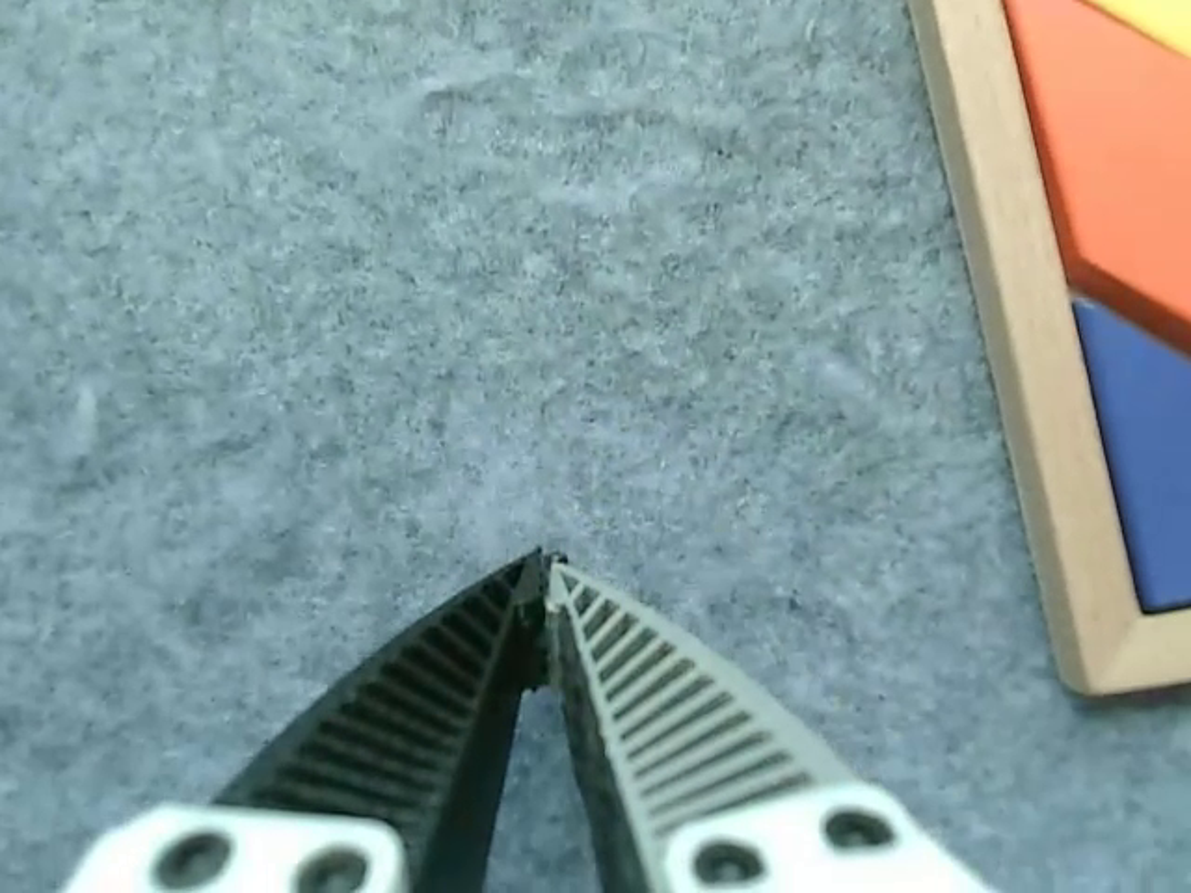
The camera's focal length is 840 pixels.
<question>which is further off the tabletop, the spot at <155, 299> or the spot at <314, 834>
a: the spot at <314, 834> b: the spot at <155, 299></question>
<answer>a</answer>
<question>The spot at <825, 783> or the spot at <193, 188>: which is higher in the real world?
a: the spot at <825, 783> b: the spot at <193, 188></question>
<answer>a</answer>
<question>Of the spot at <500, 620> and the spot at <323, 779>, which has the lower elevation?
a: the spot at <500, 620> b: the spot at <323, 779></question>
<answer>a</answer>
